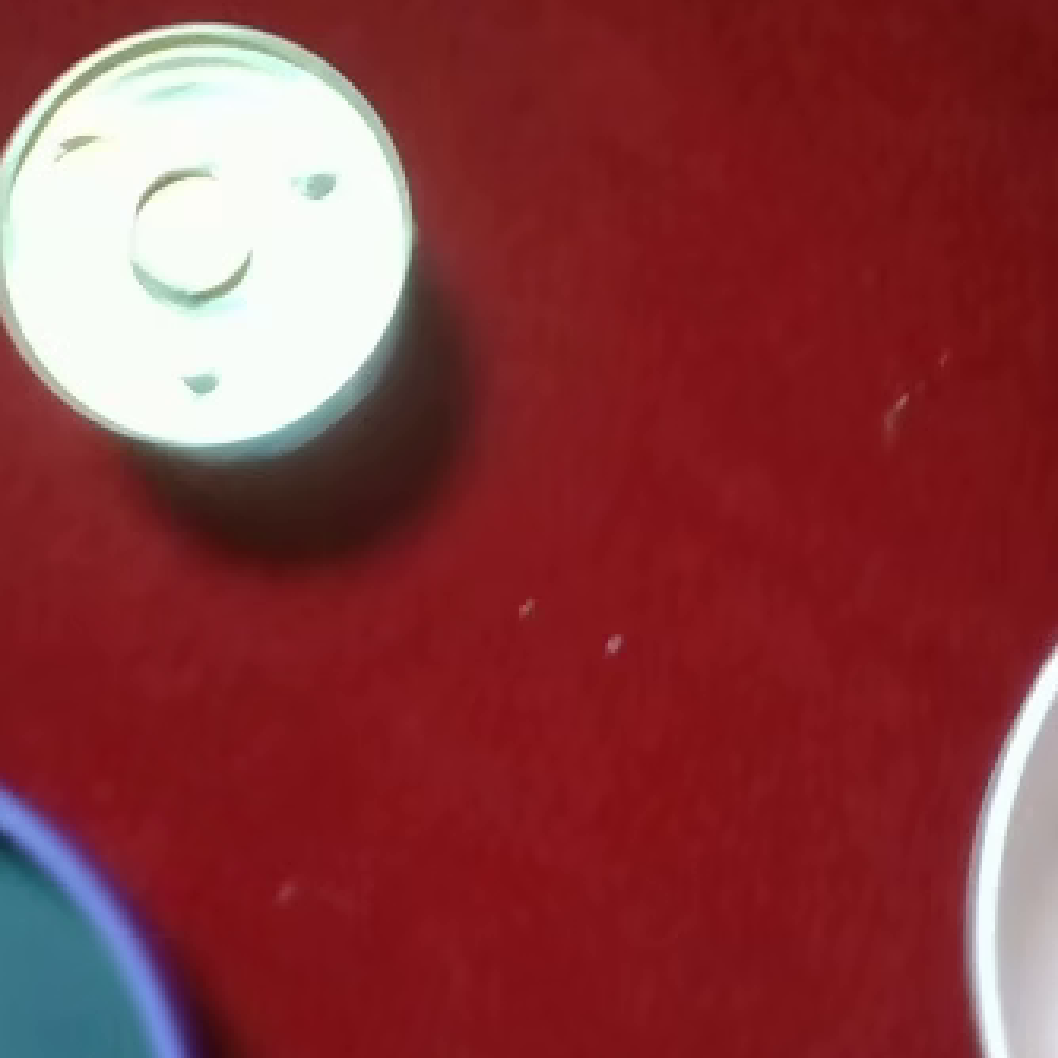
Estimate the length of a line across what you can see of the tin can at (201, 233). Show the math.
True size ≈ 7.0 cm
Edges: (201, 26), (201, 457)
Size in the image = 457 - 26 = 431 px
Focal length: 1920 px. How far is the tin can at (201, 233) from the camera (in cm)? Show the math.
Distance from the camera = focal length * true size / size in the image = 1920 * 7.0 / 431 = 31.2 cm
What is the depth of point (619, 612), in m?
0.341
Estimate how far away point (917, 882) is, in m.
0.337
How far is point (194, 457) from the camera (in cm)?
32.4
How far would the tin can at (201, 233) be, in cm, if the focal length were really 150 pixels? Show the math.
Distance from the camera = focal length * true size / size in the image = 150 * 7.0 / 431 = 2.4 cm
